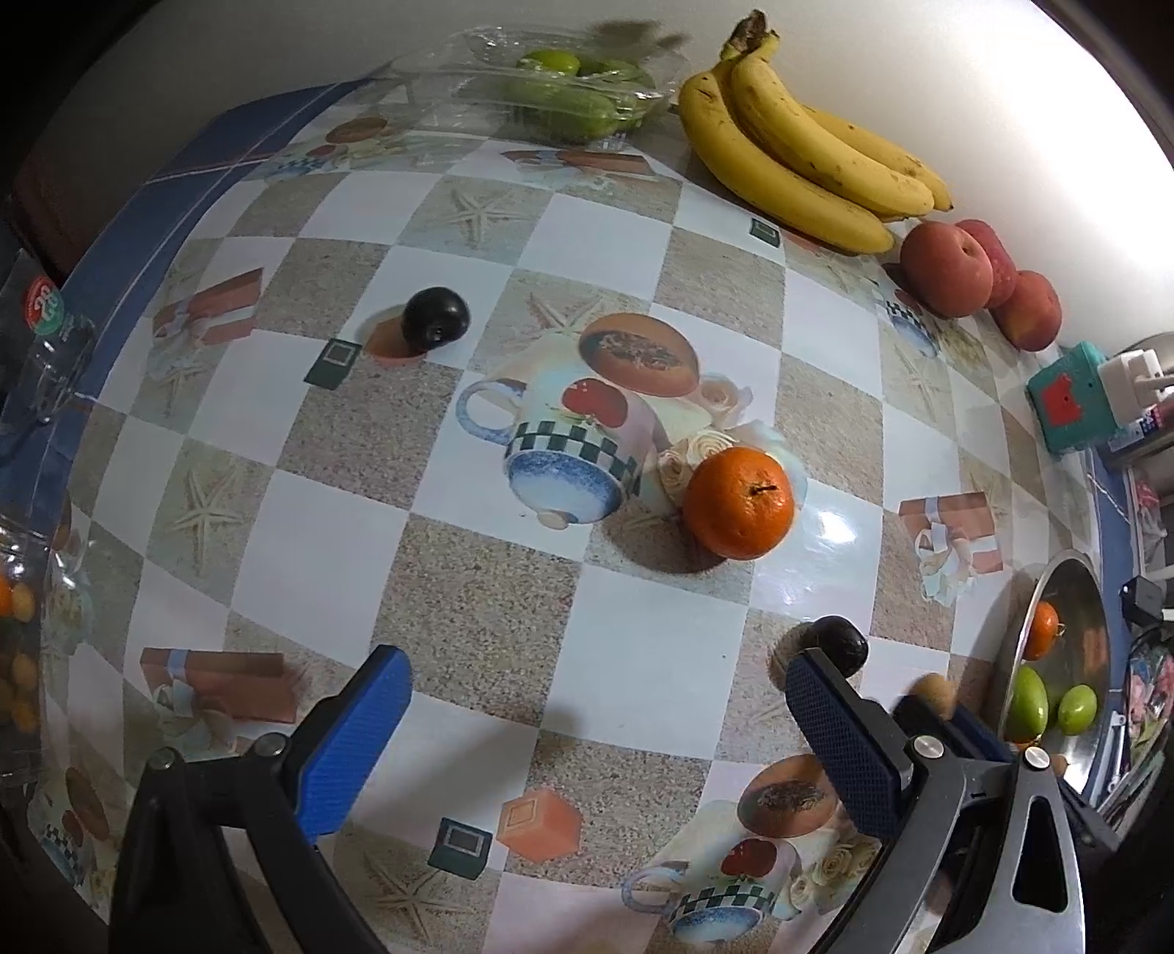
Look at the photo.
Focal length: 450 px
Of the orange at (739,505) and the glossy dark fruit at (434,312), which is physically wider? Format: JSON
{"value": "orange"}
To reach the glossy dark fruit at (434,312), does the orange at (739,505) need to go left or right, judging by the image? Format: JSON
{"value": "left"}
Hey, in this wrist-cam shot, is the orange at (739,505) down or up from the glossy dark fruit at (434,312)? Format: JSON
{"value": "down"}
